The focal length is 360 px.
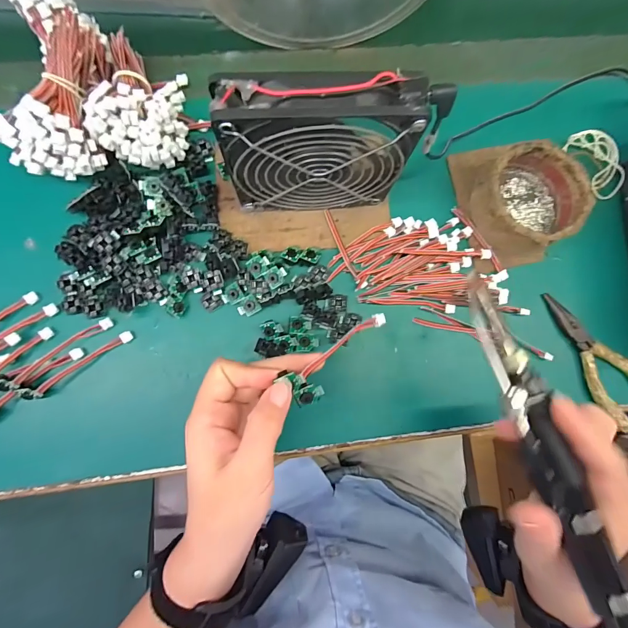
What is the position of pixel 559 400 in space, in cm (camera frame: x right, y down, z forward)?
(12.5, 4.4, 17.9)

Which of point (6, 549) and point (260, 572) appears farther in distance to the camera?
point (6, 549)

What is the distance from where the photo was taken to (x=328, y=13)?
0.30 metres

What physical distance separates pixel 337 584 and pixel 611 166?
43.0cm

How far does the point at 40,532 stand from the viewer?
559 millimetres

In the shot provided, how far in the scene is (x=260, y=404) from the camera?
0.675 feet

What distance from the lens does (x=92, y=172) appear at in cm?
28.4

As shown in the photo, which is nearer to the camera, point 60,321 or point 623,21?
point 60,321

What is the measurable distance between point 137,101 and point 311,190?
0.14 m

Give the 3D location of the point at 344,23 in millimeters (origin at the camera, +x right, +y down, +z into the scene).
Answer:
(26, -244, 307)

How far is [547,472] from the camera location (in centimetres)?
18.2

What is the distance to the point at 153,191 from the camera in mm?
295

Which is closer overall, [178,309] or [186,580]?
[186,580]

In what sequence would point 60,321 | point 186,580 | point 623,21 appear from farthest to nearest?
point 623,21 → point 60,321 → point 186,580

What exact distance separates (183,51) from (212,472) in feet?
1.14

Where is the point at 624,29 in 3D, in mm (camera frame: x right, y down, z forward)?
(317, -290, 363)

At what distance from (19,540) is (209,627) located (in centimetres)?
50.7

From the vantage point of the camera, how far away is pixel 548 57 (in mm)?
345

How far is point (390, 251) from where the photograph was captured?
0.996ft

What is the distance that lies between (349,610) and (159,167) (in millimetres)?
361

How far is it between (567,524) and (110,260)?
33.4 cm

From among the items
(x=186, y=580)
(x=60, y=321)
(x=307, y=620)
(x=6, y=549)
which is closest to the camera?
(x=186, y=580)

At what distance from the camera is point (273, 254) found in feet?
1.00
